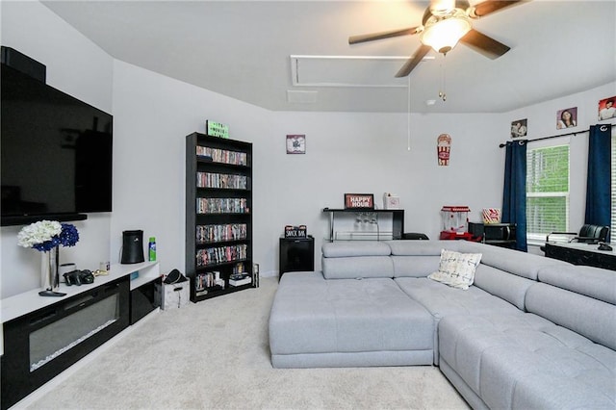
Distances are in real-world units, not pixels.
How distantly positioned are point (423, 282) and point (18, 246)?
3238mm

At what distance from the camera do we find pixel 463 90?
3.58 meters

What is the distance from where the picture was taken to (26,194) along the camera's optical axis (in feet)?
5.91

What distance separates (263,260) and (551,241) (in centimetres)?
425

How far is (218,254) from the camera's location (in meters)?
3.53

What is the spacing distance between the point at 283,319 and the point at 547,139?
4600 millimetres

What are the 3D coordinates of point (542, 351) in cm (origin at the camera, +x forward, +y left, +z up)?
(138, -120, -75)

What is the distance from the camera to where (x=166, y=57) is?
2787mm

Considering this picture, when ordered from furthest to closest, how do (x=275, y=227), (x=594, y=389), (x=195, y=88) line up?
(x=275, y=227)
(x=195, y=88)
(x=594, y=389)

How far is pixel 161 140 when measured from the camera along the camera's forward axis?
3.19 meters

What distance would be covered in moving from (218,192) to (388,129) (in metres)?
2.91

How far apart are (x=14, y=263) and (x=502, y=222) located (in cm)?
573

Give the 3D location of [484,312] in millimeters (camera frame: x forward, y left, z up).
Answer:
(1917, -1256, -763)

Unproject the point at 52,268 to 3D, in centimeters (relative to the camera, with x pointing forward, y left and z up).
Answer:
(187, 177, -44)

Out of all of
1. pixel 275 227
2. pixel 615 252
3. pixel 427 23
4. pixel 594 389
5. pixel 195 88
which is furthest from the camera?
pixel 275 227

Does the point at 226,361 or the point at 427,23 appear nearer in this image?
the point at 427,23

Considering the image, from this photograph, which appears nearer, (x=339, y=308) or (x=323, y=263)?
(x=339, y=308)

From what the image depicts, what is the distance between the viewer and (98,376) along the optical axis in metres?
1.79

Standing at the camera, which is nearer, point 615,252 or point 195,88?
point 615,252

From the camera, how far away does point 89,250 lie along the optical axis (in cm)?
251

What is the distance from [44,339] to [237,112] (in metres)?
3.21

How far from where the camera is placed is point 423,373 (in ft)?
5.93

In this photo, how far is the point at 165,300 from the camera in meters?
2.92
